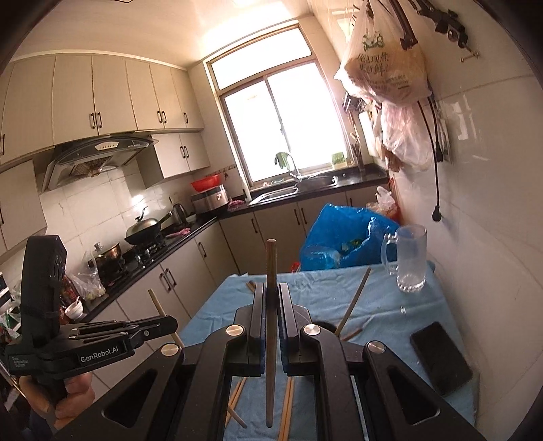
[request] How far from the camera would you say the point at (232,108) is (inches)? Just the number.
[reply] 78.5
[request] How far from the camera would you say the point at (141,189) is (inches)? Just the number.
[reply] 65.4
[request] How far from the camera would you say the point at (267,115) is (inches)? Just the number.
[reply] 75.5
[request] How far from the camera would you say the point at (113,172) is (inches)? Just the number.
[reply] 54.1
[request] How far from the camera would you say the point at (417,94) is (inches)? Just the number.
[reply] 12.9
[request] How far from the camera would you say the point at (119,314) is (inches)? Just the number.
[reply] 33.0
